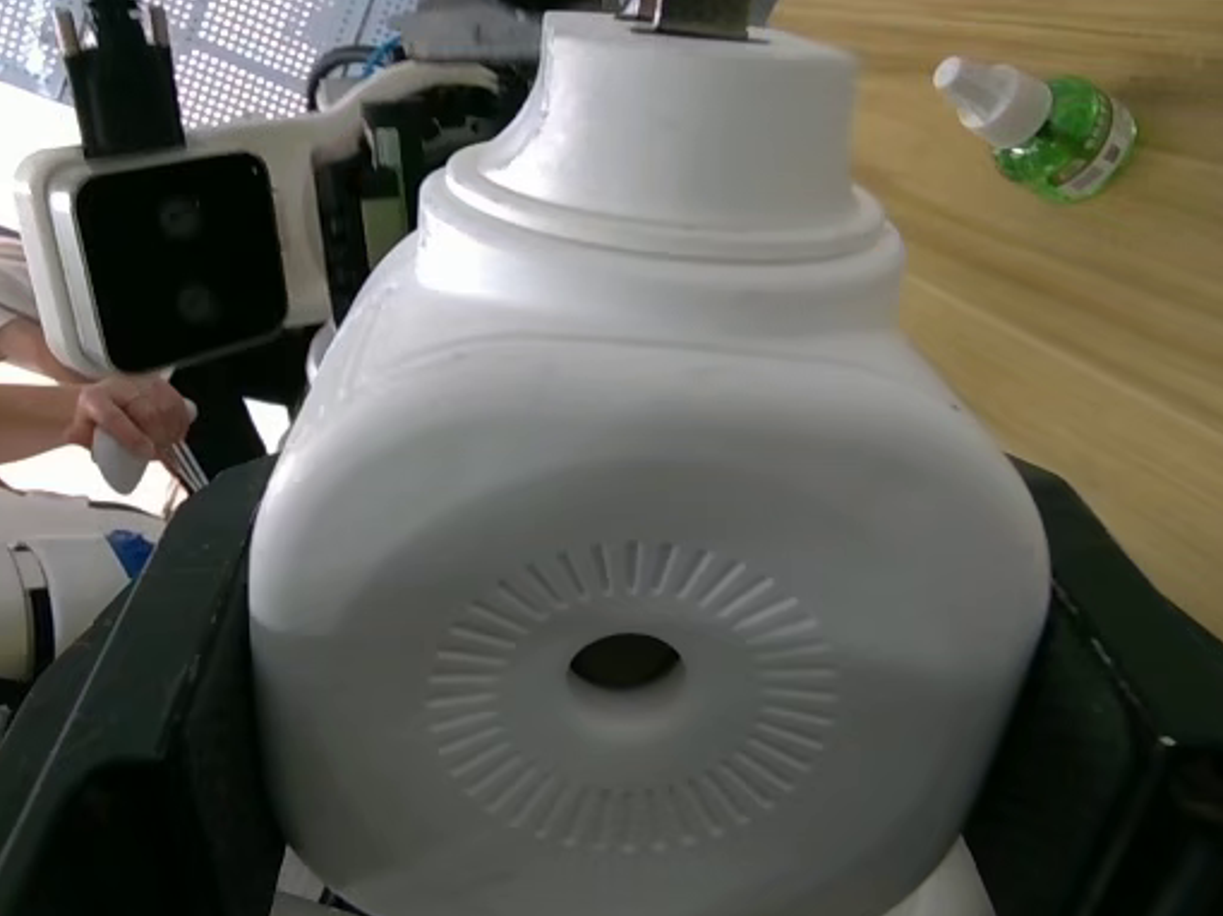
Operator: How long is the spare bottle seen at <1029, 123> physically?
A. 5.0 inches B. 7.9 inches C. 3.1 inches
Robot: C. 3.1 inches
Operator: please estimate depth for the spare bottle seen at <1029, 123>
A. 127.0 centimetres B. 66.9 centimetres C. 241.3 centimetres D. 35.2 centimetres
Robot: D. 35.2 centimetres
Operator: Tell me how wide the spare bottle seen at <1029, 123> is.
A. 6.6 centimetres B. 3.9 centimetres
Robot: B. 3.9 centimetres
